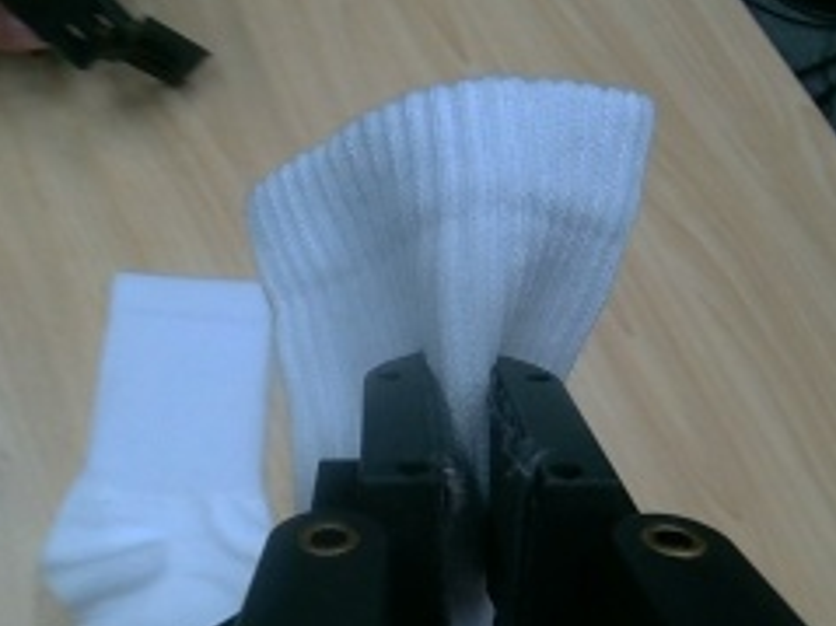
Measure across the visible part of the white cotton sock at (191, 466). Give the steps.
Real size ≈ 7.1 cm
Edges: (91, 440), (260, 484)
Apparent size = √((260 - 91)² + (484 - 440)²) = 175 px
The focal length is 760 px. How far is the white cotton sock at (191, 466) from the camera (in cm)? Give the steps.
Distance from the camera = focal length · real size / apparent size = 760 · 7.1 / 175 = 30.8 cm
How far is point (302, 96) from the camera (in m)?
0.39
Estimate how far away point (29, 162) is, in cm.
35.2
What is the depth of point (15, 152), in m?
0.35
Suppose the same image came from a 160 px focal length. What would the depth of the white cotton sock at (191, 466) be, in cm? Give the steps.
Distance from the camera = focal length · real size / apparent size = 160 · 7.1 / 175 = 6.5 cm
